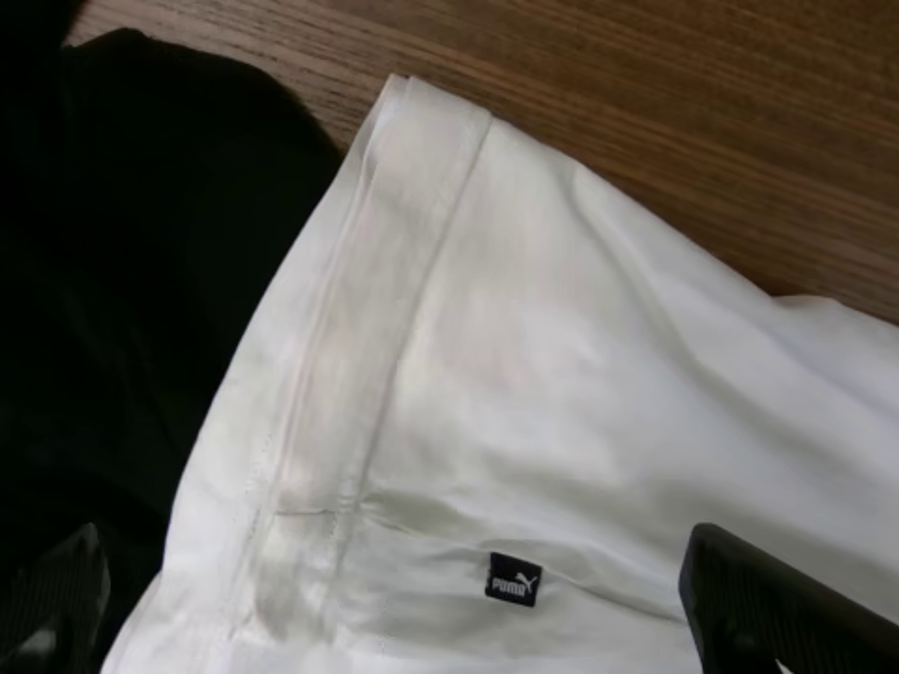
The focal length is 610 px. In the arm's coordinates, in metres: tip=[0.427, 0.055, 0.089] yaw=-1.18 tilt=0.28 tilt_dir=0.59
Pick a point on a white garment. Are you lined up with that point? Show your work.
White garment: pixel (523, 390)
Going straight down, the gripper lands at: (412, 399)
Error right in the picture ≈ 0.034 m
Error up in the picture ≈ 0.001 m
Picture right, in the arm's axes = (cos(yaw), sin(yaw)) = (cos(-1.18), sin(-1.18)) = (0.381, -0.925)
Picture up, in the arm's axes = (-sin(yaw), cos(yaw)) = (0.925, 0.381)
Move = error right × picture right + error up × picture up = 0.034 × (0.381, -0.925) + 0.001 × (0.925, 0.381) = (0.014, -0.031) m
Target = tip + move = (0.427, 0.055) + (0.014, -0.031) = (0.441, 0.024) m
Length of the move = √(0.014² + (-0.031)²) = 0.034 m
Lined up (within 0.02 m)? 0.034 ≥ 0.02, so no
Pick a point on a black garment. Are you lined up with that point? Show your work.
Black garment: pixel (57, 197)
Going straight down, the gripper lands at: (412, 399)
Error right in the picture ≈ -0.097 m
Error up in the picture ≈ 0.057 m
Picture right, in the arm's axes = (cos(yaw), sin(yaw)) = (cos(-1.18), sin(-1.18)) = (0.381, -0.925)
Picture up, in the arm's axes = (-sin(yaw), cos(yaw)) = (0.925, 0.381)
Move = error right × picture right + error up × picture up = -0.097 × (0.381, -0.925) + 0.057 × (0.925, 0.381) = (0.016, 0.111) m
Target = tip + move = (0.427, 0.055) + (0.016, 0.111) = (0.443, 0.166) m
Length of the move = √(0.016² + 0.111²) = 0.112 m
Lined up (within 0.02 m)? 0.112 ≥ 0.02, so no
